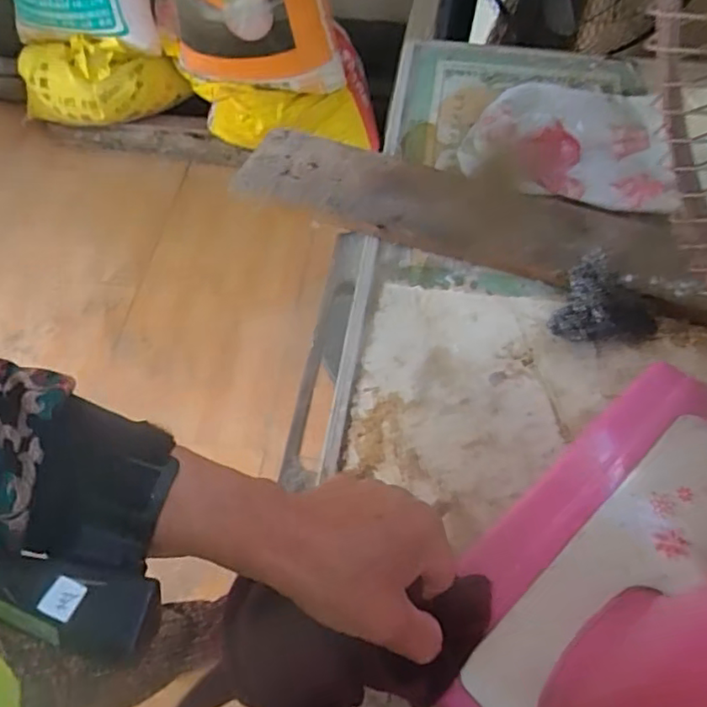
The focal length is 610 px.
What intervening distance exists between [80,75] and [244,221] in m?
0.556

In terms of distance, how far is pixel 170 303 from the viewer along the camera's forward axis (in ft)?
5.537

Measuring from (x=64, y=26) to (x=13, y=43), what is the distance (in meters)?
0.419

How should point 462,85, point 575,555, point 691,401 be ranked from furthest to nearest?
point 462,85 > point 691,401 > point 575,555

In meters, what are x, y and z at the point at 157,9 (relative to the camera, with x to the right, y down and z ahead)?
(-0.521, -0.916, 1.633)

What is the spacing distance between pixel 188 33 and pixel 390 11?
1.926ft

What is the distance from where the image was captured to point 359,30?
68.95 inches

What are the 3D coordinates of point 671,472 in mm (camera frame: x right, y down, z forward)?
(201, 75, 388)

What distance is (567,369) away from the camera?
49.0 centimetres

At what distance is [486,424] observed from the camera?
466 mm

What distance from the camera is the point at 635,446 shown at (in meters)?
0.397

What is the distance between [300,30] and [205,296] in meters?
0.702

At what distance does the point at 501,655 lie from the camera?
0.330 m

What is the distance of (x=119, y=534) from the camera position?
27.1 cm

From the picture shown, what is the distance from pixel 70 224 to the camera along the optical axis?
1.731 metres

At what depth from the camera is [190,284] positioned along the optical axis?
166.7 cm

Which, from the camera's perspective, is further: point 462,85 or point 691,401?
point 462,85

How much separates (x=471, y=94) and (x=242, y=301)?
107.7 cm

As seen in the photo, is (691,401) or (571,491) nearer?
(571,491)

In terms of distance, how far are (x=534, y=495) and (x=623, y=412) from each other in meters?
0.092

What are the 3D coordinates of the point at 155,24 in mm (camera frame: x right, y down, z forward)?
(-541, -897, 1673)

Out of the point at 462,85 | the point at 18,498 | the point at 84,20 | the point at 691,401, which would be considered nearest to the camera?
the point at 18,498

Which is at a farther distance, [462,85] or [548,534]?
[462,85]
